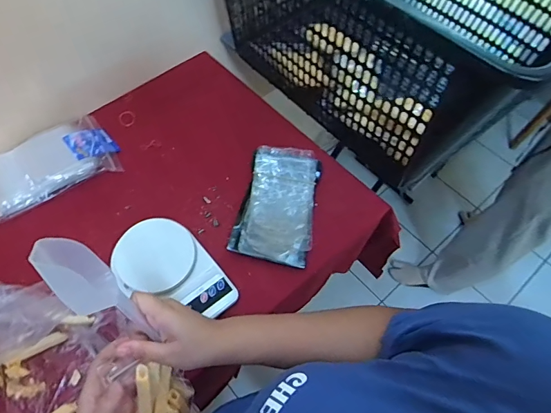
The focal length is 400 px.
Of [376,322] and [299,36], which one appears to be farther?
[299,36]

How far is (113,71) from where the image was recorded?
0.86m

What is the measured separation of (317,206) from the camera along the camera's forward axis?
0.66 m

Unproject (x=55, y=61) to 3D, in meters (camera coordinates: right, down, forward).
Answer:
(-0.445, -0.295, 0.773)

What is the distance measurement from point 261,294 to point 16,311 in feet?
1.01

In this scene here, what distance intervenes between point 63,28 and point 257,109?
1.407 feet

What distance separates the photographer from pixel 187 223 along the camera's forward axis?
2.044 feet

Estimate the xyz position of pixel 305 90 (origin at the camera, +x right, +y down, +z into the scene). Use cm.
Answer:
(4.7, -19.2, 66.7)

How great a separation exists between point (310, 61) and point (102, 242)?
413mm

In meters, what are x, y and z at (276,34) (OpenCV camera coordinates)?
(0.000, -0.264, 0.614)

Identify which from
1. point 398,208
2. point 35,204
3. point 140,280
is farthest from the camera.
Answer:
point 398,208

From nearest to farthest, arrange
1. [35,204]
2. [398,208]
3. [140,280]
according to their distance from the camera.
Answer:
[140,280]
[35,204]
[398,208]

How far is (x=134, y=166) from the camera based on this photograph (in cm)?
66.7

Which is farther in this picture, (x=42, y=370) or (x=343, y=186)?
(x=343, y=186)

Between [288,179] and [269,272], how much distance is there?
0.16 meters

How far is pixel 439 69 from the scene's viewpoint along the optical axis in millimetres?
435

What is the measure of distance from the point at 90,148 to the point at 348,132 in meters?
0.43

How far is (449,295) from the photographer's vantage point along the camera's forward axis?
1491 millimetres

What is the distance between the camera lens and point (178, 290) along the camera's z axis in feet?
1.81

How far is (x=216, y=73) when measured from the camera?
0.79m

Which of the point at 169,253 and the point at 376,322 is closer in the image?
the point at 376,322

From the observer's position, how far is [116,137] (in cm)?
69.4

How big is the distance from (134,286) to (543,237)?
106.6 centimetres
